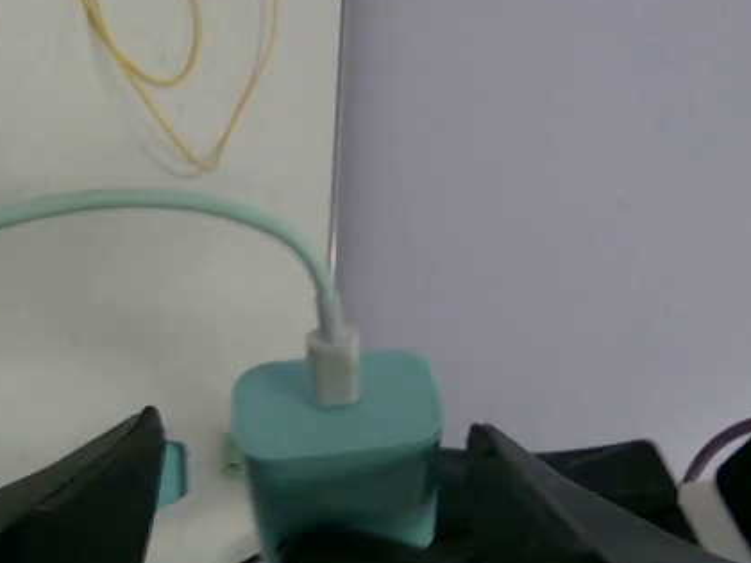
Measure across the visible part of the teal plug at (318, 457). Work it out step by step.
Real size ≈ 3.9 cm
Edge pixels: (247, 466), (439, 443)
Apparent size = √((439 - 247)² + (466 - 443)²) = 193 px
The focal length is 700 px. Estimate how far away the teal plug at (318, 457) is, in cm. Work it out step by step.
Depth = focal length × real size / apparent size = 700 × 3.9 / 193 = 14.1 cm
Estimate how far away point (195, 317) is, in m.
0.54
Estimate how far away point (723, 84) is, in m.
0.67
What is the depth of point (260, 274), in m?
0.63
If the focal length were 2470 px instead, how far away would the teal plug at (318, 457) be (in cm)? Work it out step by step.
Depth = focal length × real size / apparent size = 2470 × 3.9 / 193 = 49.9 cm
